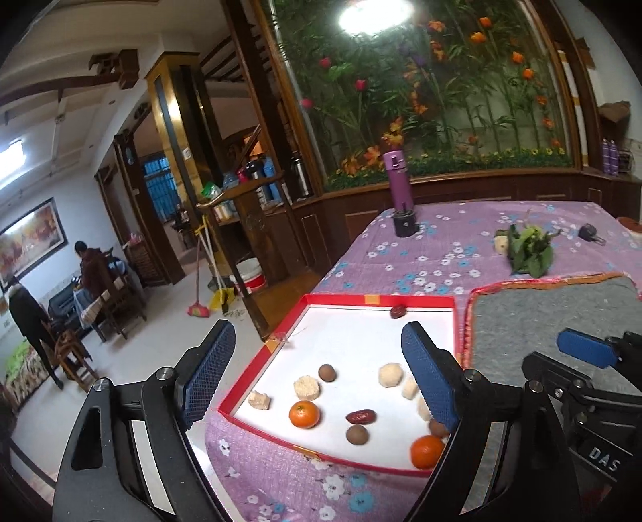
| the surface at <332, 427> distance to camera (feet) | 0.8 |
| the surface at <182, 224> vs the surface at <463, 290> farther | surface at <182, 224> |
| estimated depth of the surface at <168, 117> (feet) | 5.5 |
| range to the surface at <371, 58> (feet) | 3.5 |
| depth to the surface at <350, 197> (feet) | 5.1 |
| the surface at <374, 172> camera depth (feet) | 4.7 |
